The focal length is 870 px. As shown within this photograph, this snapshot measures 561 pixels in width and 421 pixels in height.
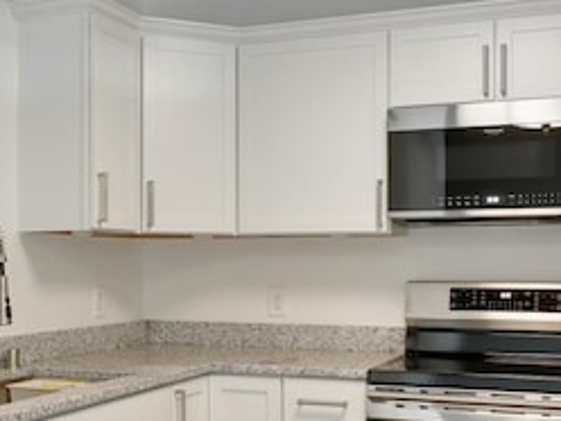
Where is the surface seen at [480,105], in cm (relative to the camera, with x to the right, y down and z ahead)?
(70, -36, 309)

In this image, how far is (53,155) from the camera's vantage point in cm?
305

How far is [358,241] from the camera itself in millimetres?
3571

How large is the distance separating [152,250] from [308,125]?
3.31ft

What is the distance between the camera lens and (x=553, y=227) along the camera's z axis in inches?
130

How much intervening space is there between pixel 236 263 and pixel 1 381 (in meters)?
1.30

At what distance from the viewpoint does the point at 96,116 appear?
3039 mm

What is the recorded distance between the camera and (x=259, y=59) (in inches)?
135

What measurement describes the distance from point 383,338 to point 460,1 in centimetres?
139

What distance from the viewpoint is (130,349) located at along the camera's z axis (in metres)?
3.60

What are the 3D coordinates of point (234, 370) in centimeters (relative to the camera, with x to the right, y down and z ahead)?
(-17, 57, 306)

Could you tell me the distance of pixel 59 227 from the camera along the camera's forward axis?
3.04 meters

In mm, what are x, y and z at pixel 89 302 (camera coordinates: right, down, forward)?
(-768, 370, 3468)

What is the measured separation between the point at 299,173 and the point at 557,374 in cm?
120

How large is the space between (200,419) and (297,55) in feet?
4.64

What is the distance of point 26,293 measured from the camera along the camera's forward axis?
310 cm

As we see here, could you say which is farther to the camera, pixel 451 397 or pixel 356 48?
pixel 356 48

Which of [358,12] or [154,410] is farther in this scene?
[358,12]

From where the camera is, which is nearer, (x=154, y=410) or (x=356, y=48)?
(x=154, y=410)

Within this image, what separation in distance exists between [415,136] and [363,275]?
67 cm

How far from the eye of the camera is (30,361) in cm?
304
